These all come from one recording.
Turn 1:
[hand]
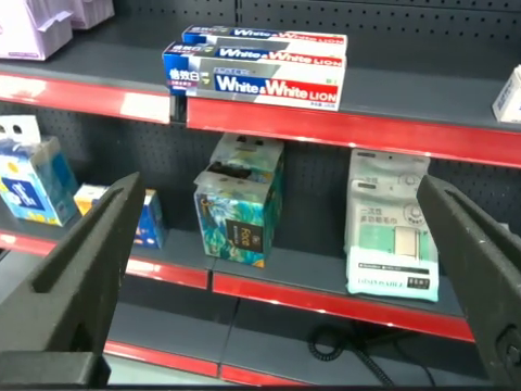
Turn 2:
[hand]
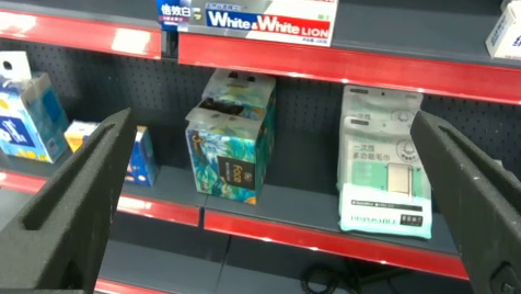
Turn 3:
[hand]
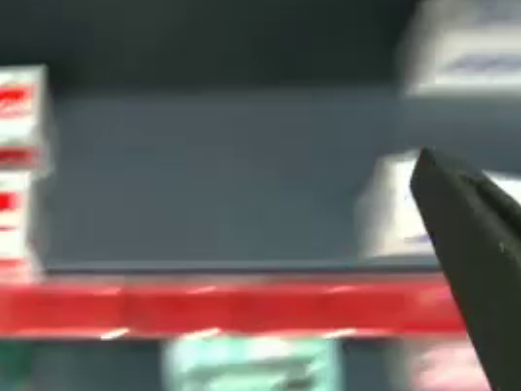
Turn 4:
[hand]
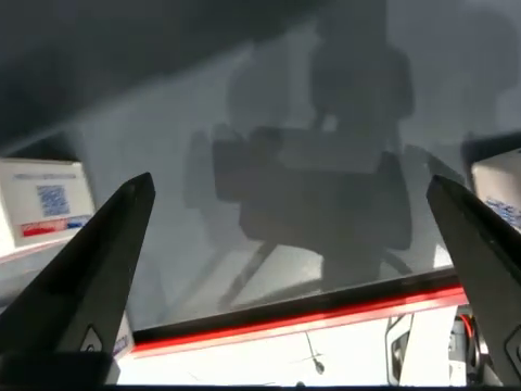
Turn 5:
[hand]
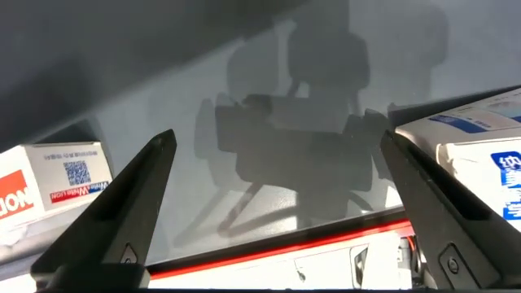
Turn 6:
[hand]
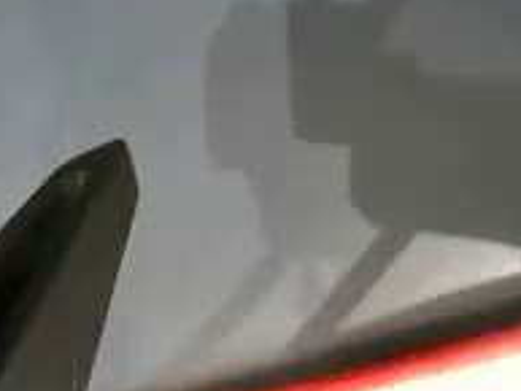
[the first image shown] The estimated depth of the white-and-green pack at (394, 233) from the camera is 70.7 centimetres.
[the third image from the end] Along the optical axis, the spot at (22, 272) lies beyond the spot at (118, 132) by 3.3 centimetres.
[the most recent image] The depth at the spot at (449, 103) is 18.4 centimetres.
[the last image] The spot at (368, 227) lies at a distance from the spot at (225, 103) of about 4.3 centimetres.
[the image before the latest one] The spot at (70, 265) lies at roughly 6.3 centimetres from the camera.
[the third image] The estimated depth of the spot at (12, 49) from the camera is 43.7 centimetres.
